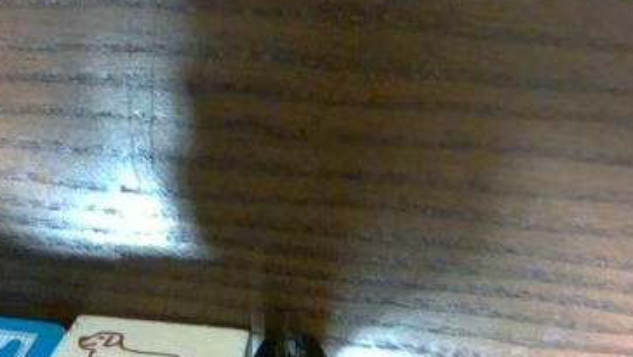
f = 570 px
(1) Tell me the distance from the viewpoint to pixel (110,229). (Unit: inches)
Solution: 3 in
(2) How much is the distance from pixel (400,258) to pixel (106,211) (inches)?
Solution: 2 in
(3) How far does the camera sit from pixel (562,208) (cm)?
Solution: 8 cm
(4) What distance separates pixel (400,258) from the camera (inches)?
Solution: 3 in
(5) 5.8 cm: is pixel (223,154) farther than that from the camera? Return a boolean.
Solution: true
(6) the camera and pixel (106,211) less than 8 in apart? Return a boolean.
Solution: true
